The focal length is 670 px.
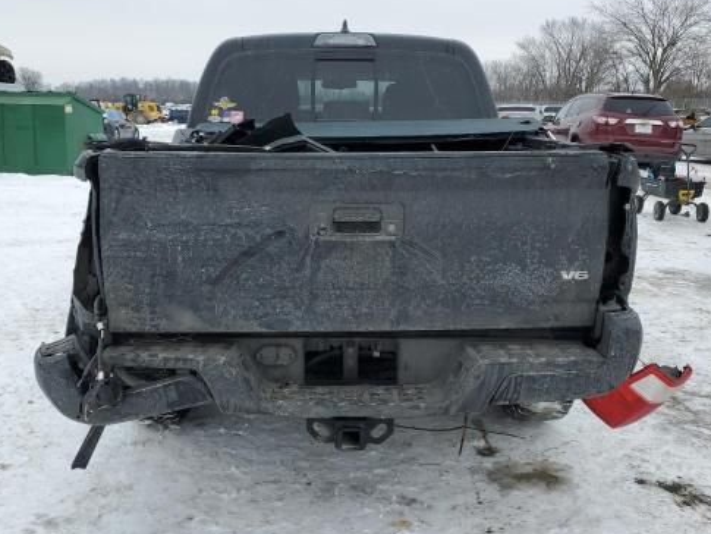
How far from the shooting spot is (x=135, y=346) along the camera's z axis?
2463 mm

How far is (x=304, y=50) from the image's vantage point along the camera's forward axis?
4.34 metres

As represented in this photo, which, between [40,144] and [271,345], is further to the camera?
[40,144]

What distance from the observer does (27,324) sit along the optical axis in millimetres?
5178

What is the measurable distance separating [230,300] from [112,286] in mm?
431

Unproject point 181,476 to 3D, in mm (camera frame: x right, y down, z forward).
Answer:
(-814, 974, 3113)

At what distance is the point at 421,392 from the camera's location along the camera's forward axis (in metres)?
2.53

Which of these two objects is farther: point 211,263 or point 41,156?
point 41,156

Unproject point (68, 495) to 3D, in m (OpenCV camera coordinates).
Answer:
(-1.28, 1.01, 2.96)

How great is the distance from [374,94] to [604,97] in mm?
11023

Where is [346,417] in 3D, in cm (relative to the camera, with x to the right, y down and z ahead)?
(-3, 57, 252)

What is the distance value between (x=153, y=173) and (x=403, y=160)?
0.88 metres

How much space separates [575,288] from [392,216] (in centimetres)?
75

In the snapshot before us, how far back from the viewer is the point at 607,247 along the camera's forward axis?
2.56m

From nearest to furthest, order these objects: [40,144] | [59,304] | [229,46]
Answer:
1. [229,46]
2. [59,304]
3. [40,144]

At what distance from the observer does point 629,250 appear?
8.29ft

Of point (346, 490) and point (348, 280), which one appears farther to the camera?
point (346, 490)

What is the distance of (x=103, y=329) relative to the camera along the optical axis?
2.41m

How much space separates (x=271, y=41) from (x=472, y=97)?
4.48 feet

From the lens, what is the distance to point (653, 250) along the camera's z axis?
8.39 metres

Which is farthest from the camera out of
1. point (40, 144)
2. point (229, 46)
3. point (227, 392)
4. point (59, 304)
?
point (40, 144)

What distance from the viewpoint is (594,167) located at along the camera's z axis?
2.42 meters

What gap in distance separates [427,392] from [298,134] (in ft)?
4.15
